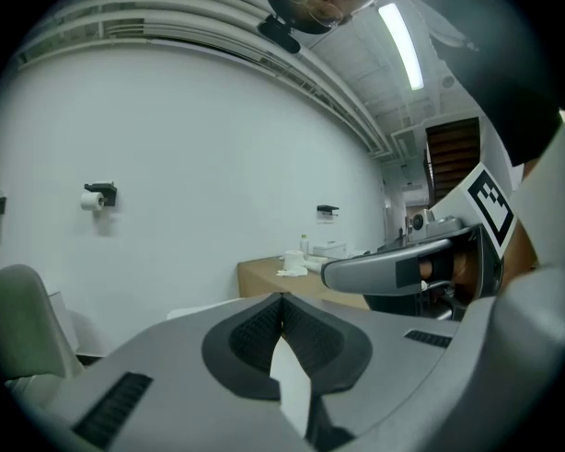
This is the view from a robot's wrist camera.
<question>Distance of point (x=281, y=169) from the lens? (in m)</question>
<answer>Somewhere near 1.138 m.</answer>
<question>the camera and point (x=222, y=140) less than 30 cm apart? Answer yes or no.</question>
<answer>no</answer>
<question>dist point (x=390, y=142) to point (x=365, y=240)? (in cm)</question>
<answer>I'd say 238.1 cm.</answer>
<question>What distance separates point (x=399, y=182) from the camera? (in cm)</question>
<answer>It's roughly 345.6 cm from the lens.</answer>
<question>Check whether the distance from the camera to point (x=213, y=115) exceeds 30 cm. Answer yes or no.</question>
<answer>yes</answer>
